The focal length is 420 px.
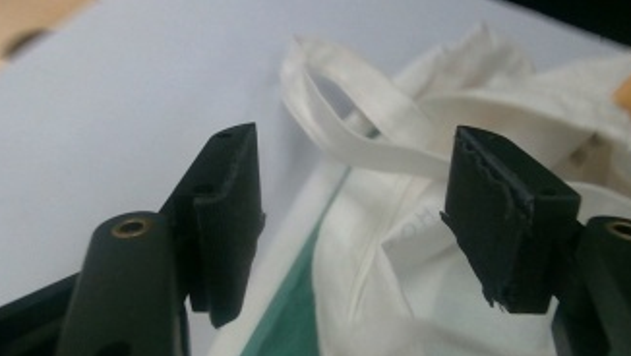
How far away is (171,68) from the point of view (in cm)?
30.3

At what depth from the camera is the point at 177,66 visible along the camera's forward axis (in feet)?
0.999

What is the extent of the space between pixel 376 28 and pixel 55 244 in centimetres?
27.1

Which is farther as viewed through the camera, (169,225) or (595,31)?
(595,31)

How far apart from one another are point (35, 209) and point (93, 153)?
0.045 m

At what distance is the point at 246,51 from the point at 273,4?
5.9 cm

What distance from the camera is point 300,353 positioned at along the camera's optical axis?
19.7 cm

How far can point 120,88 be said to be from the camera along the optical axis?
0.952 ft

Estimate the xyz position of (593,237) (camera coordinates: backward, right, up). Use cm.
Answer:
(-7.1, 4.9, -1.0)

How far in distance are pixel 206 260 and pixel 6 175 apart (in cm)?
23.1

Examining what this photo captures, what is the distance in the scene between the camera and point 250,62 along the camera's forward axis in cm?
31.1

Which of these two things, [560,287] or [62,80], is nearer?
[560,287]

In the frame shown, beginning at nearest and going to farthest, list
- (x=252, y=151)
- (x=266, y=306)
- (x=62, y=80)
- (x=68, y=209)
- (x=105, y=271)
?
(x=105, y=271)
(x=252, y=151)
(x=266, y=306)
(x=68, y=209)
(x=62, y=80)

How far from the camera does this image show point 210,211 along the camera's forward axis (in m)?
0.080

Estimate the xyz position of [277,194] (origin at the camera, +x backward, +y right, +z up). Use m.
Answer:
(-0.244, -0.022, -0.010)

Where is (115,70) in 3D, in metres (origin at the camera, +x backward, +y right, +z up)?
(-0.298, -0.139, 0.074)

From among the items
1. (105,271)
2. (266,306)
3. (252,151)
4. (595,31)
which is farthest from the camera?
(595,31)

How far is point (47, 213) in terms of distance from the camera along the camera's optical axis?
238 mm

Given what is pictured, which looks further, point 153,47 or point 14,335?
point 153,47

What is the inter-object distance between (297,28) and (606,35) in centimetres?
27.9

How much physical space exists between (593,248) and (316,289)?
0.157 meters

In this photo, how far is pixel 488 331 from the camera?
0.205 m

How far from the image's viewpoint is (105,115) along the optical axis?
0.910 feet
